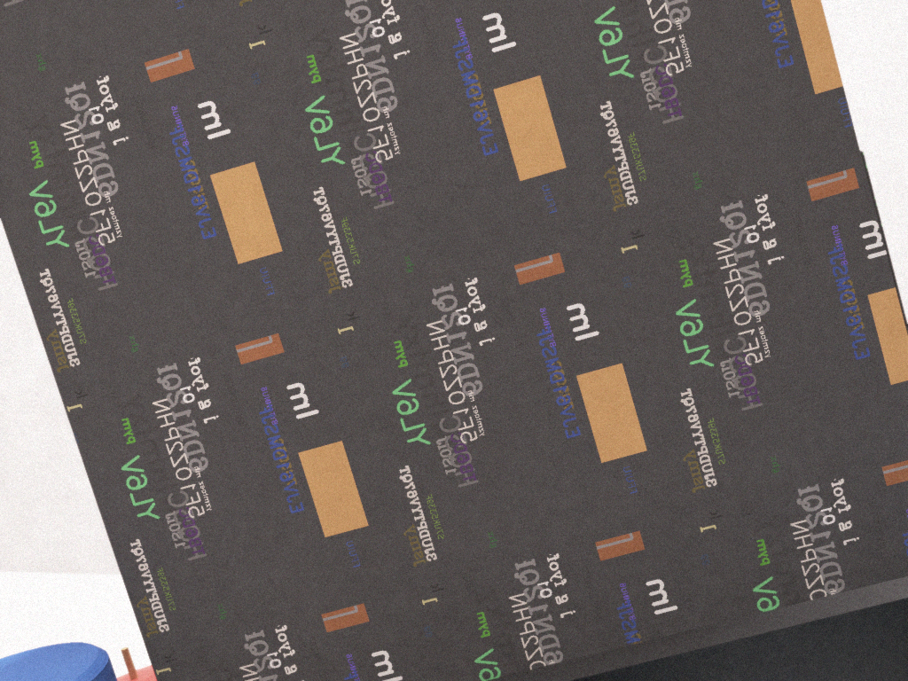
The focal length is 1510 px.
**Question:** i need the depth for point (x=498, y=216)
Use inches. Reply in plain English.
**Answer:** Depth: 13.6 inches.

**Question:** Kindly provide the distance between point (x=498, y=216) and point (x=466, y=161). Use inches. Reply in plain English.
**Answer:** I get 0.6 inches.

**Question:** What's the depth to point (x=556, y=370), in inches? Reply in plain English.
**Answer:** 13.8 inches.

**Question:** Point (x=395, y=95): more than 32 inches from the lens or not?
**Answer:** no

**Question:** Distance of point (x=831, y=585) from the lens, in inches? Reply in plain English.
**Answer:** It's 13.9 inches away.

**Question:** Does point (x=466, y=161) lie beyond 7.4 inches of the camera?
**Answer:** yes

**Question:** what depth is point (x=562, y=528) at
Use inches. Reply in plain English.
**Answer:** The camera is 14.0 inches from point (x=562, y=528).

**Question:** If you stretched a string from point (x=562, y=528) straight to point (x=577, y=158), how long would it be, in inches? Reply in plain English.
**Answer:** Best guess: 3.4 inches.

